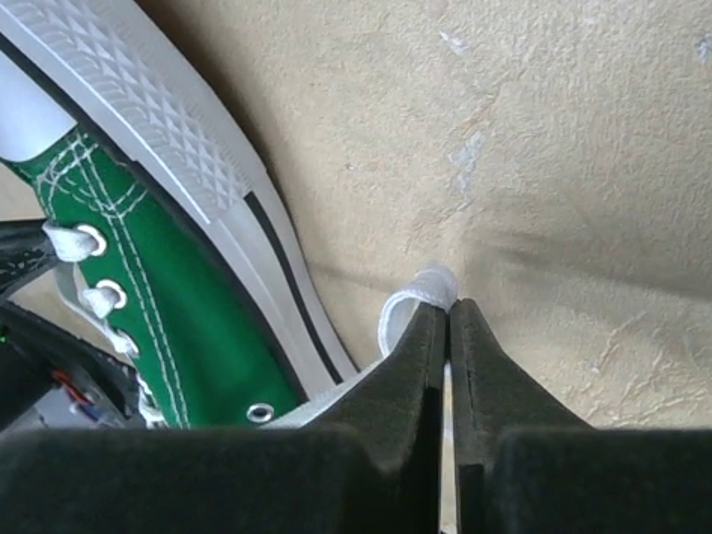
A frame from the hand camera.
What's the camera depth reading for the surface at (164, 224), in centimeters?

roughly 17.3 cm

How far does the camera sit from the surface at (178, 84), in centimeters?

roughly 16.1 cm

Is the distance from the camera to the surface at (149, 297) smaller than the distance from the camera to the surface at (36, 378)?

yes

What's the z-distance of the surface at (77, 402) from the camera, in centimeters?

roughly 56.6 cm

I need the actual distance from the surface at (149, 297) to the surface at (77, 402), not the on-screen one. Answer in centimeters.

roughly 43.1 cm

Range to the surface at (240, 27), in centimeters?

roughly 15.5 cm

